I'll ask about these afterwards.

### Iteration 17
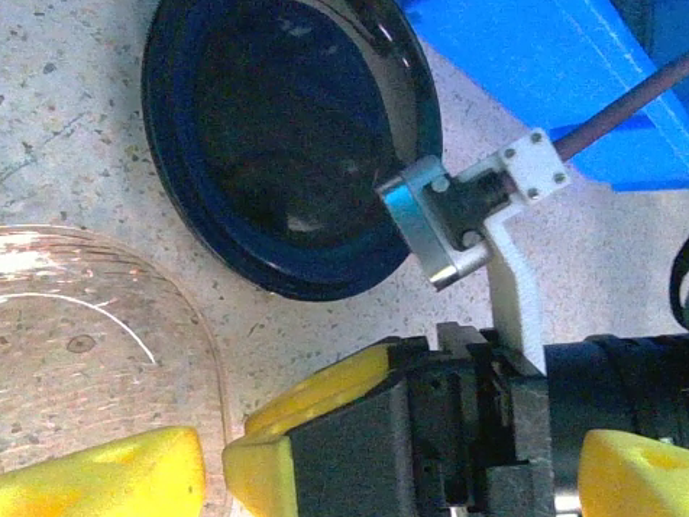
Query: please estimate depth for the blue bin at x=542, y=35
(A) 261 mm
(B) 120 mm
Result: A
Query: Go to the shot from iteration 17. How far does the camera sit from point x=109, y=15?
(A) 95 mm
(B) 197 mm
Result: B

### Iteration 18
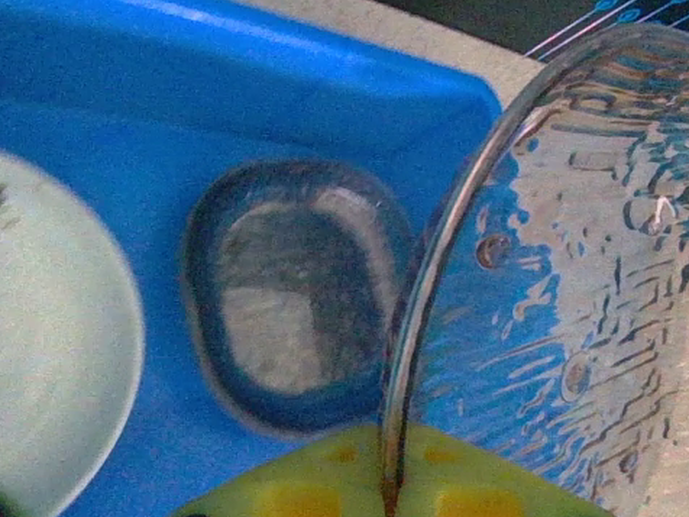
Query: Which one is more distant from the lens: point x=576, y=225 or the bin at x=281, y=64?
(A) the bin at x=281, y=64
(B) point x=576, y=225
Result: A
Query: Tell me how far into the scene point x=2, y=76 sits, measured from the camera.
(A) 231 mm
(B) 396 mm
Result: A
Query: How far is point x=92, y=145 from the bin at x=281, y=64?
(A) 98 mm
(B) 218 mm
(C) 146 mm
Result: A
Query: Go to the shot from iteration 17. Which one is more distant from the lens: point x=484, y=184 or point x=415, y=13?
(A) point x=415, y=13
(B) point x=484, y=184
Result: A
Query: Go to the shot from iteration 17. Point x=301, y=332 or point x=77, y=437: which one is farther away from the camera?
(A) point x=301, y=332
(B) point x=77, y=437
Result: A
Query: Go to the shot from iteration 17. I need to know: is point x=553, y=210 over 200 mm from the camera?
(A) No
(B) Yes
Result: B
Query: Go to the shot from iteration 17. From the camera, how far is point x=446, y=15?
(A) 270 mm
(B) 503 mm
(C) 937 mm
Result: A
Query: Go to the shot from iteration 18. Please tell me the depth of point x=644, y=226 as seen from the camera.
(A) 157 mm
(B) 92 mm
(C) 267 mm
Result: A
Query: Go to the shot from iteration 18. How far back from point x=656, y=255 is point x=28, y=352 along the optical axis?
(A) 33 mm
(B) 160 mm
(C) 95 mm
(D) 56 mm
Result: D
